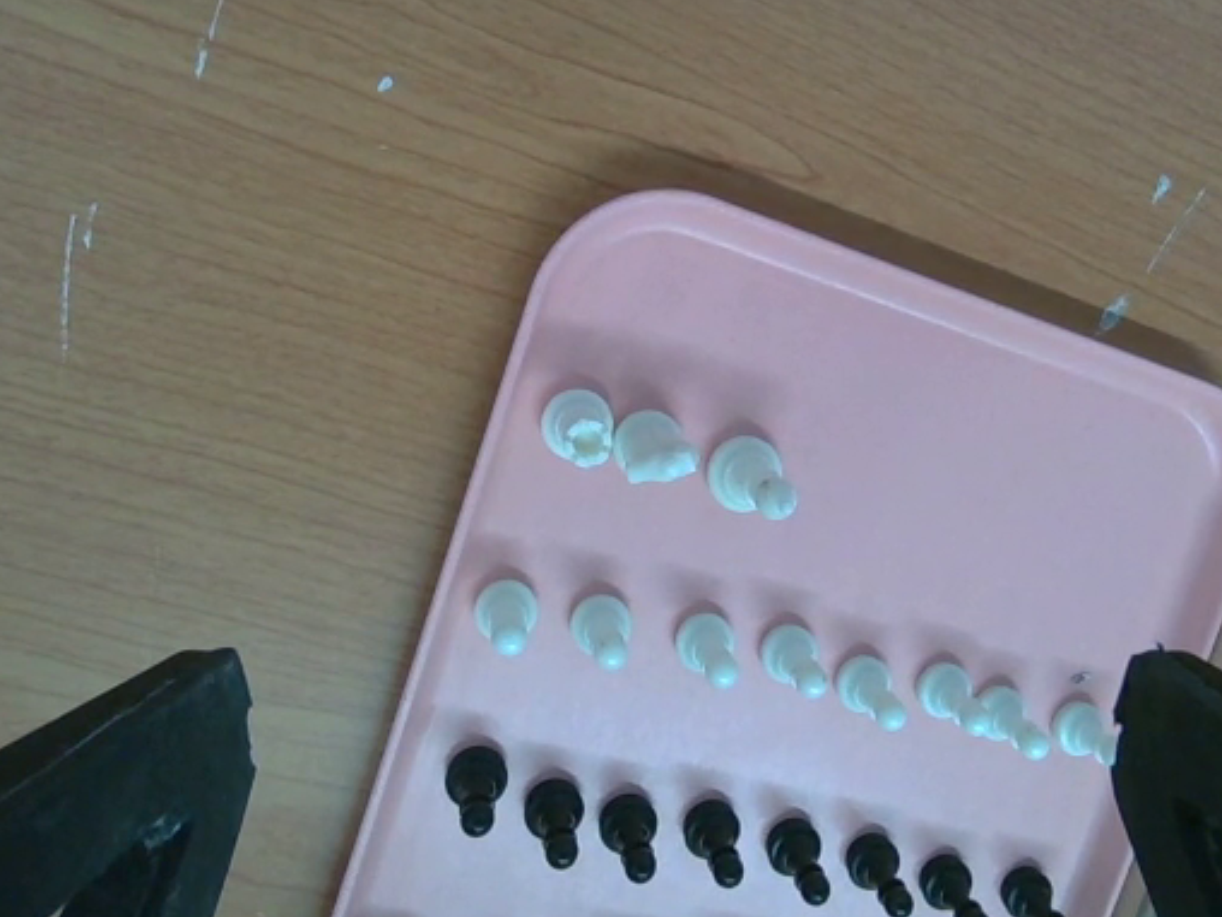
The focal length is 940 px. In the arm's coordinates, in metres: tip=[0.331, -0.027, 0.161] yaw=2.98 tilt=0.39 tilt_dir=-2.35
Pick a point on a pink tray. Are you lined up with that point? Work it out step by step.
Pink tray: at (1030, 509)
Spot straight below the gripper: (552, 448)
Error right in the picture ≈ 0.137 m
Error up in the picture ≈ -0.025 m
Picture right, in the arm's axes = (cos(yaw), sin(yaw)) = (cos(2.98), sin(2.98)) = (-0.987, 0.161)
Picture up, in the arm's axes = (-sin(yaw), cos(yaw)) = (-0.161, -0.987)
Move = error right × picture right + error up × picture up = 0.137 × (-0.987, 0.161) + (-0.025) × (-0.161, -0.987) = (-0.131, 0.047) m
New position = tip + move = (0.331, -0.027) + (-0.131, 0.047) = (0.200, 0.020) m
Distance to move = √((-0.131)² + 0.047²) = 0.139 m
Lined up (within 0.02 m)? 0.139 ≥ 0.02, so no
